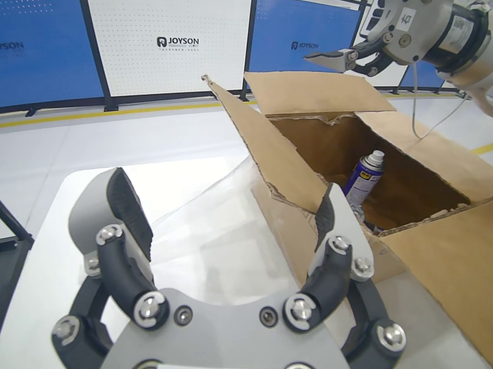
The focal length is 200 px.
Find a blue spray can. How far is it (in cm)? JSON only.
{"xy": [367, 174], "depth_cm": 34.8}
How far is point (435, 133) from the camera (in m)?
0.332
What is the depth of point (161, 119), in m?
1.941
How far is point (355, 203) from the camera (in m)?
0.393
